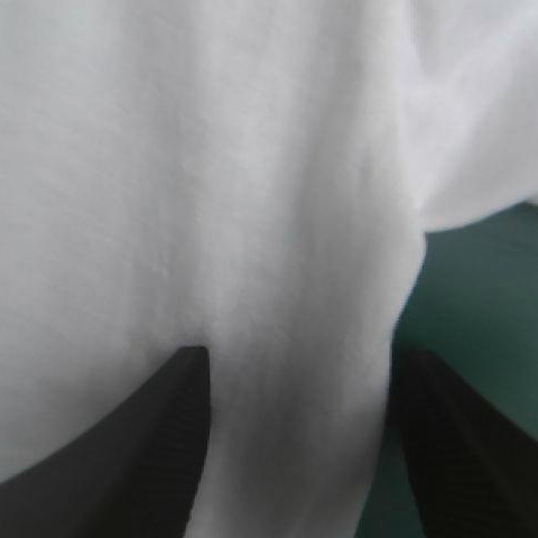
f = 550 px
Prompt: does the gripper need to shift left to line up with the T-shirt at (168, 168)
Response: Yes

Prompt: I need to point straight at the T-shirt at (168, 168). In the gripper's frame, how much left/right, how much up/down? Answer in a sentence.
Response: To center the T-shirt at (168, 168) on the tool axis, the gripper moves 30 mm left and 46 mm up.

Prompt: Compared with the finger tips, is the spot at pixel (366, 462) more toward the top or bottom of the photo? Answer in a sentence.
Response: The spot at pixel (366, 462) is nearer the bottom of the photo than the finger tips.

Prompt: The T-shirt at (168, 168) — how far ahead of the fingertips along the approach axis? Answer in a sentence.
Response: The along-axis distance from the fingertips to the T-shirt at (168, 168) works out to 13 mm.

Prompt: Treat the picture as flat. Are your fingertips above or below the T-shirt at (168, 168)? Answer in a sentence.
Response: In the picture, the fingertips are below the T-shirt at (168, 168).

